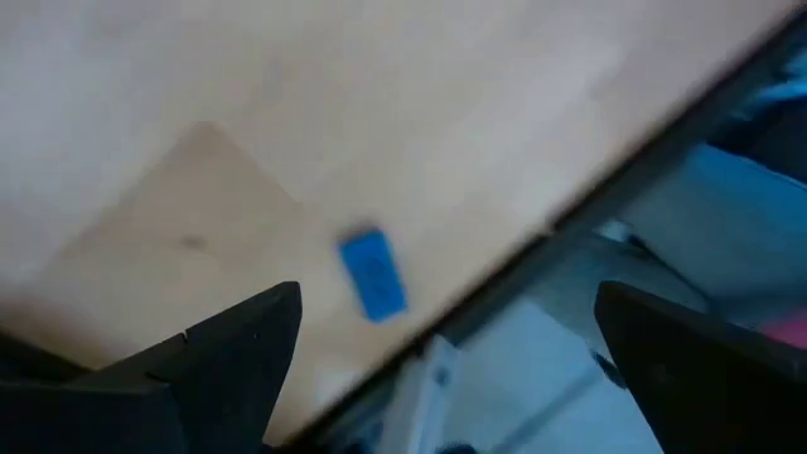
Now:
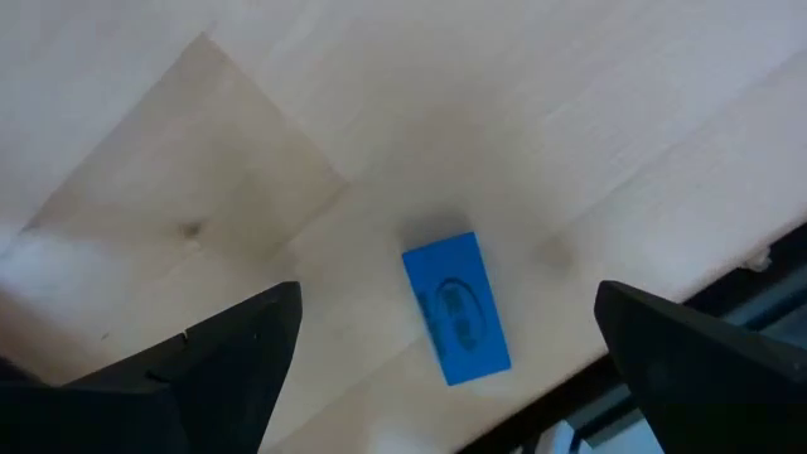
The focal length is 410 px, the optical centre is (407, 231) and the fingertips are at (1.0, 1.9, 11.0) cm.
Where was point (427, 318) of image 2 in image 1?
[357, 285]
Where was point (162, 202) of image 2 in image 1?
[171, 225]
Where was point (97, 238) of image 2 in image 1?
[120, 255]
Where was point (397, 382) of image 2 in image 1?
[337, 328]
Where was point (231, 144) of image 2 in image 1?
[222, 185]
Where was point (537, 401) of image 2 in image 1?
[427, 329]
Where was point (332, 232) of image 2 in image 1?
[292, 236]
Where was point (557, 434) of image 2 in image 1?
[435, 342]
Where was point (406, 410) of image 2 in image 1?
[343, 346]
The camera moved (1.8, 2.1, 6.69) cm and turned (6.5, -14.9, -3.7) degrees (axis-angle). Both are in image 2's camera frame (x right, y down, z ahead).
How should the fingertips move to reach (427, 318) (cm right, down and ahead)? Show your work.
Match in image 1: (357, 285)
Lens distortion: small
Without the rotation = (357, 285) rotated by (-6.5, 14.9, 3.7) degrees = (459, 334)
Disparity in x = 459 - 427 = 32 px
Pixels from centre = 459 - 407 = 52 px
Depth = (focal length × move right - pixels from centre × move ahead) / disparity = (410 × 1.8 - 52 × 6.69) / 32 = (738 - 347.88) / 32 = 390.12 / 32 = 12.2 cm
Right of the camera = (x - centre x) × depth / focal length = (427 - 407) × 12.2 / 410 = 0.6 cm
Down from the camera = (y - centre y) × depth / focal length = (318 - 231) × 12.2 / 410 = 2.6 cm
Offset = (right, down, depth) - fingertips = (0.6, 2.6, 12.2) - (1.0, 1.9, 11.0) = (-0.4, 0.7, 1.2) cm
Is that point where the fingertips would close? maybe
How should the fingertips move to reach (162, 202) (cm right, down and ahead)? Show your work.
Match in image 1: (171, 225)
Lens distortion: small
Without the rotation = (171, 225) rotated by (-6.5, 14.9, 3.7) degrees = (296, 260)
Disparity in x = 296 - 162 = 134 px
Pixels from centre = 296 - 407 = -111 px
Depth = (focal length × move right - pixels from centre × move ahead) / disparity = (410 × 1.8 - (-111) × 6.69) / 134 = (738 - (-742.59)) / 134 = 1480.59 / 134 = 11.0 cm
Right of the camera = (x - centre x) × depth / focal length = (162 - 407) × 11.0 / 410 = -6.6 cm
Down from the camera = (y - centre y) × depth / focal length = (202 - 231) × 11.0 / 410 = -0.8 cm
Offset = (right, down, depth) - fingertips = (-6.6, -0.8, 11.0) - (1.0, 1.9, 11.0) = (-7.6, -2.7, 0.0) cm
Is that point where the fingertips would close? no
